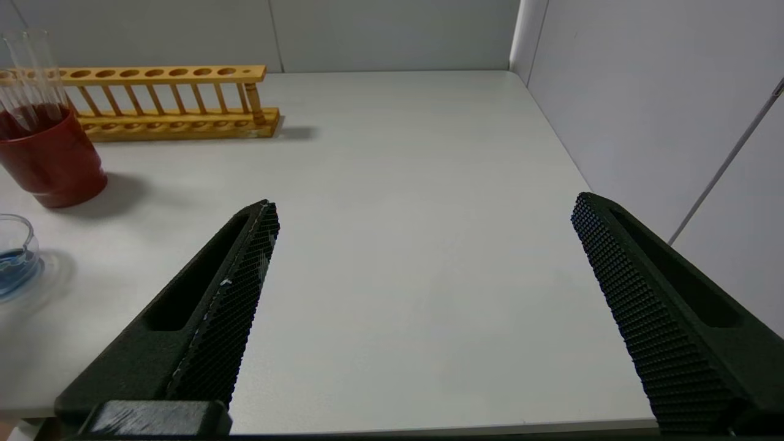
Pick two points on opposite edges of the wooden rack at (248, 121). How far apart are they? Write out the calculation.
Physical size ≈ 9.9 cm
Edge pixels: (168, 67), (170, 139)
Size in pixels = √((170 − 168)² + (139 − 67)²) = 72 px
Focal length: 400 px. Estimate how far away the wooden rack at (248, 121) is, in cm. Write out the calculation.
Distance from the camera = focal length × physical size ÷ size in pixels = 400 × 9.9 ÷ 72 = 55.0 cm
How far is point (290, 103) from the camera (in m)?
0.675
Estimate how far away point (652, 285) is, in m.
0.088
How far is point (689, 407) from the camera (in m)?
0.076
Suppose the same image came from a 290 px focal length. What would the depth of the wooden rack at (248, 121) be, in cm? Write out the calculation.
Distance from the camera = focal length × physical size ÷ size in pixels = 290 × 9.9 ÷ 72 = 39.9 cm
